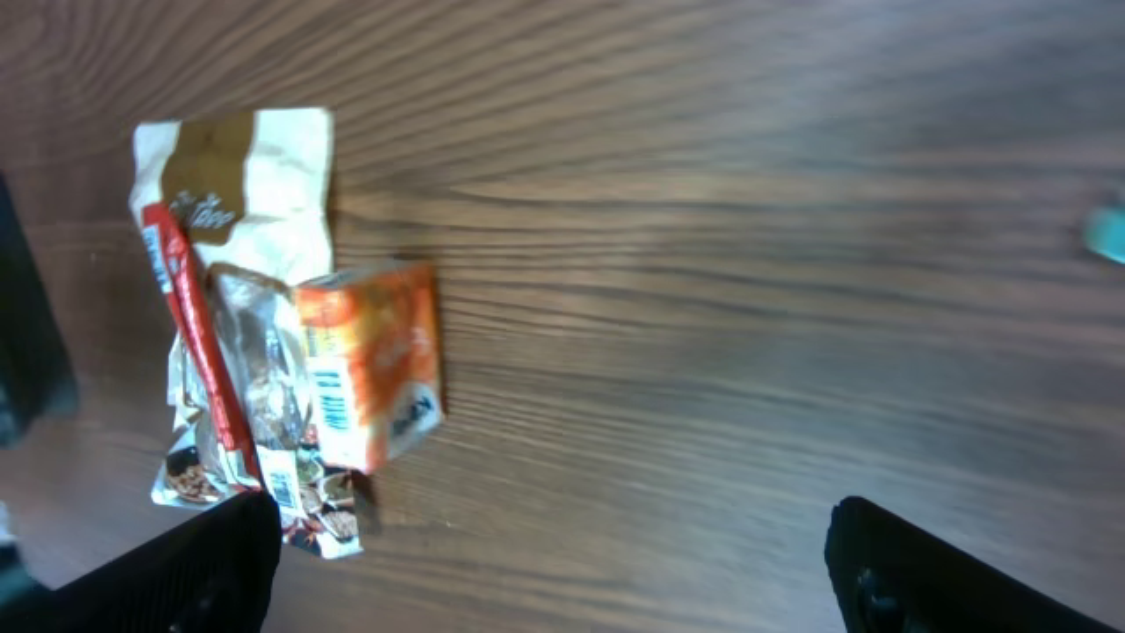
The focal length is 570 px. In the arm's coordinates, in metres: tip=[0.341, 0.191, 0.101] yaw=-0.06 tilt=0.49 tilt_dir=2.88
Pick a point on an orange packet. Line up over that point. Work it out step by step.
Orange packet: at (364, 308)
Spot straight below the gripper: (715, 326)
Gap right in the image ≈ -0.115 m
Gap up in the image ≈ -0.001 m
Image right, in the arm's axes = (cos(yaw), sin(yaw)) = (cos(-0.06), sin(-0.06)) = (0.998, -0.060)
Image up, in the arm's axes = (-sin(yaw), cos(yaw)) = (0.060, 0.998)
Move = gap right · image right + gap up · image up = -0.115 · (0.998, -0.060) + (-0.001) · (0.060, 0.998) = (-0.115, 0.006) m
Target = tip + move = (0.341, 0.191) + (-0.115, 0.006) = (0.226, 0.197) m
Distance to move = √((-0.115)² + 0.006²) = 0.115 m
Already lined up (within 0.02 m)? 0.115 ≥ 0.02, so no
